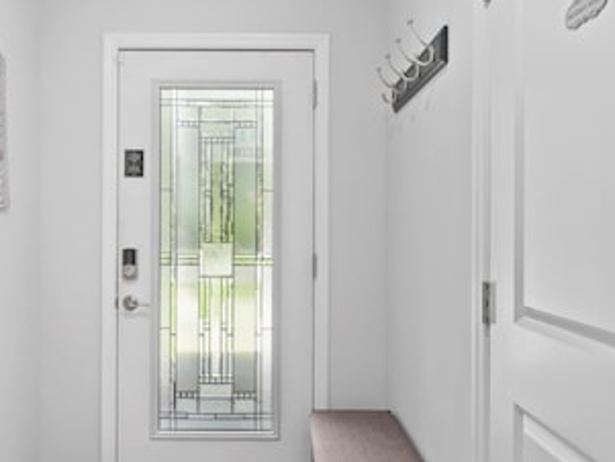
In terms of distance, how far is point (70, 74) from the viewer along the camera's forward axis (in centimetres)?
330

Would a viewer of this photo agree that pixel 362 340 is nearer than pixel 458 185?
No

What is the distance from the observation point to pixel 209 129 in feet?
10.9

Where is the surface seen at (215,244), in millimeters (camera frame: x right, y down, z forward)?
(-442, 65, 3318)

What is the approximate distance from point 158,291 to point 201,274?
0.22 metres

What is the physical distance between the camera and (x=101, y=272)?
3.28m

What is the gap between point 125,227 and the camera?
3.29 metres

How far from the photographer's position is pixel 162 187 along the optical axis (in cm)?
330

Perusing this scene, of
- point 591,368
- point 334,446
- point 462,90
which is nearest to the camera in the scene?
point 591,368

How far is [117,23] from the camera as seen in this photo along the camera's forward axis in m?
3.31

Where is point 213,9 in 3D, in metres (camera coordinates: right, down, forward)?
(-0.45, -1.04, 3.32)

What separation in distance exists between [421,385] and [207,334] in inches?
47.2

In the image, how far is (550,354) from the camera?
1372 millimetres

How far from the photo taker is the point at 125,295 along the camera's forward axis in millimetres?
3285

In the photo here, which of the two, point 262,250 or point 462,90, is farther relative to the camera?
point 262,250

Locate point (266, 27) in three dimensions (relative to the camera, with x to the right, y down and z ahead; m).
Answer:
(-0.20, -0.96, 3.33)

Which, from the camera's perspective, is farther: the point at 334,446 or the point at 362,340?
the point at 362,340

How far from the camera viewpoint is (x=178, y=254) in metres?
3.31

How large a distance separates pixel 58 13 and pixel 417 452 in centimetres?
253

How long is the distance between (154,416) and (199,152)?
4.17 feet

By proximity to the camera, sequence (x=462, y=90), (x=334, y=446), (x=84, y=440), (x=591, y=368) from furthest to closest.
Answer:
(x=84, y=440) > (x=334, y=446) > (x=462, y=90) > (x=591, y=368)

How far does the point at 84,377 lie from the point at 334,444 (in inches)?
53.5

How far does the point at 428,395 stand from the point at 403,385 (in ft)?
1.58
